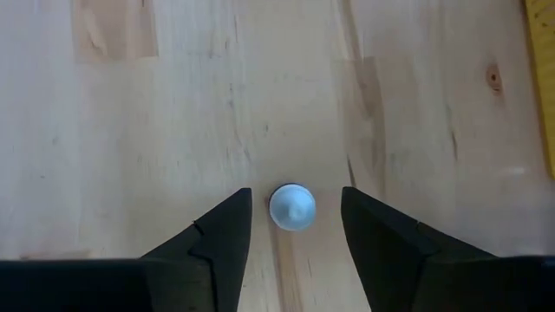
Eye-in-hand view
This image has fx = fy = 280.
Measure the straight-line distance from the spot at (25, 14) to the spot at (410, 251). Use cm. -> 20.3cm
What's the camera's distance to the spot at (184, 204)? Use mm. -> 137mm
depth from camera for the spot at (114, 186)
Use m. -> 0.137m
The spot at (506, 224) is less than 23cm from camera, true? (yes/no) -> Yes
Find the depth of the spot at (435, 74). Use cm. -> 14.5cm
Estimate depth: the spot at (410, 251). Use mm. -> 61mm
